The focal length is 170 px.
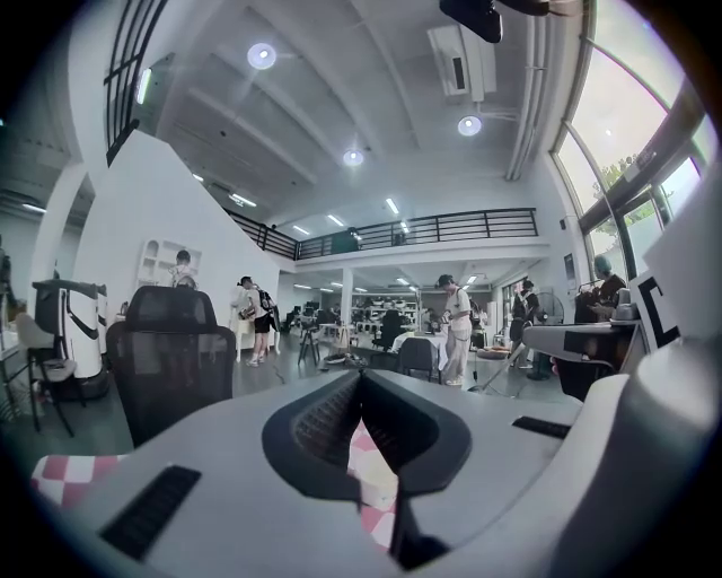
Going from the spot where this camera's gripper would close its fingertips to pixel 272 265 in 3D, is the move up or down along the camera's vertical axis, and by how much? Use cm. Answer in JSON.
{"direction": "up", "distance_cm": 52.8}

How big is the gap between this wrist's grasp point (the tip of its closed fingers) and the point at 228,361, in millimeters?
823

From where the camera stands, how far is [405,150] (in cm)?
460.4

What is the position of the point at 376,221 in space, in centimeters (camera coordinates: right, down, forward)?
(67.1, -232.1, 605.9)

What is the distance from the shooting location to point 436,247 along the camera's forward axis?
415.4cm

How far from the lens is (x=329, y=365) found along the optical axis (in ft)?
10.744

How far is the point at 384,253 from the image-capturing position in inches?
188.09

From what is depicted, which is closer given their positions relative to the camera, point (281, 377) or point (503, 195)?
point (281, 377)

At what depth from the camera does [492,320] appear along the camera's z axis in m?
5.332

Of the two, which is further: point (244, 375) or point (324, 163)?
point (324, 163)

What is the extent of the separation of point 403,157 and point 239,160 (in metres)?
5.488

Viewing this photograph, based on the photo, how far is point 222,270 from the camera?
280.2 cm

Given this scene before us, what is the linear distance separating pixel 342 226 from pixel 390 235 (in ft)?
8.018

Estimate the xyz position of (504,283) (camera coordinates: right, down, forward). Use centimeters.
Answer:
(547.6, -3.8, 525.3)

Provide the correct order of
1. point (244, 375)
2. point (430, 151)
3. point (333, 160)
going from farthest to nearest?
point (333, 160), point (430, 151), point (244, 375)

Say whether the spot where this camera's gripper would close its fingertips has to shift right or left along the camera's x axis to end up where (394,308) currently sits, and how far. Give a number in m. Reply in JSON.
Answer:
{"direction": "right", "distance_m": 1.031}

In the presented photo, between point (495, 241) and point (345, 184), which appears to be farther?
point (345, 184)

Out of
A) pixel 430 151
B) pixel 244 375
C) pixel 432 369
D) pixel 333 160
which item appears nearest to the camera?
pixel 432 369

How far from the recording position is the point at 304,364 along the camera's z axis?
3201mm

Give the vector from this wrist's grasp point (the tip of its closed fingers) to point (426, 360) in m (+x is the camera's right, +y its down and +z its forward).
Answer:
(0.865, 0.906, 1.869)

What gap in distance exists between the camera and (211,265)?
259.4 cm

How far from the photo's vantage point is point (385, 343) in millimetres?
3943

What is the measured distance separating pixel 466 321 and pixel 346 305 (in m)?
3.361

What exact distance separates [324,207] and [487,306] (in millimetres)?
7207

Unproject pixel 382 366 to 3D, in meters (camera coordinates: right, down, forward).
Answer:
(0.519, 1.689, 3.335)

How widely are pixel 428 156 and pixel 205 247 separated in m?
6.395

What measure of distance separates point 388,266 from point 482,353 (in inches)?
154.88
